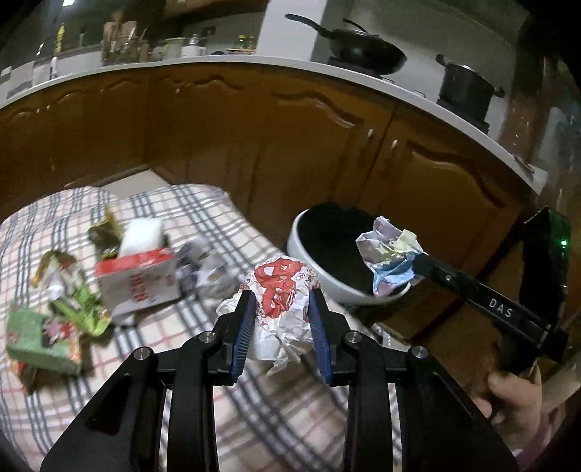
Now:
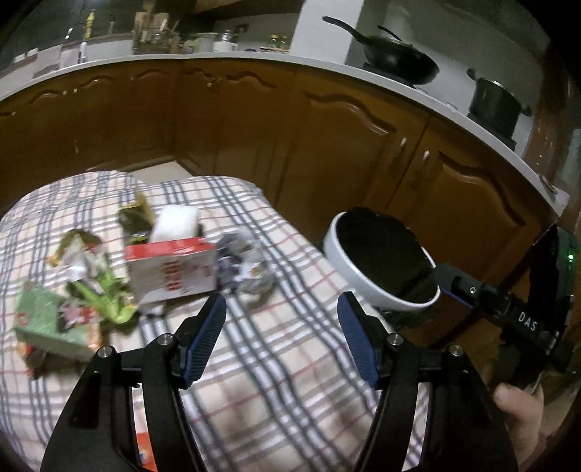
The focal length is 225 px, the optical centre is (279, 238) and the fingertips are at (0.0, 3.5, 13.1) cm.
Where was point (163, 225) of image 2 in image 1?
[130, 239]
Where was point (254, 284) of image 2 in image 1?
[212, 290]
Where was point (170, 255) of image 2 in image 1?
[134, 268]
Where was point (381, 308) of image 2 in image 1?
[346, 303]
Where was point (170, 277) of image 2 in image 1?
[136, 289]
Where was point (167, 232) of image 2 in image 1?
[133, 245]
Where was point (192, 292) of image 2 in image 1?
[158, 302]
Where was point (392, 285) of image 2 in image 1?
[359, 279]
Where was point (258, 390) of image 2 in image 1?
[224, 390]
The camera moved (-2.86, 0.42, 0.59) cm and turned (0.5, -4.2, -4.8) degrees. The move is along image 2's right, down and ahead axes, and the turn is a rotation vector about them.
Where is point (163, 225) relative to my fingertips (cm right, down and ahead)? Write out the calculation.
Same point in image 1: (130, 239)
Lens distortion: too large to triangulate
Depth ≈ 23.2 cm
Right of the camera ≈ -13.2 cm
Down from the camera ≈ -1.5 cm
From the fingertips = (right, down, depth) − fingertips = (-13.2, -1.5, 23.2) − (0.0, 3.5, 13.1) = (-13.2, -5.0, 10.1) cm
Is that point where the fingertips would close? no
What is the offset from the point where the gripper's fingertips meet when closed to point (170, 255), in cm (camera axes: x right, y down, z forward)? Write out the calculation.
Same point in image 1: (134, 268)
Lens distortion: too large to triangulate
Depth ≈ 17.8 cm
Right of the camera ≈ -9.5 cm
Down from the camera ≈ 1.4 cm
From the fingertips = (right, down, depth) − fingertips = (-9.5, 1.4, 17.8) − (0.0, 3.5, 13.1) = (-9.5, -2.1, 4.7) cm
Is that point where the fingertips would close? no
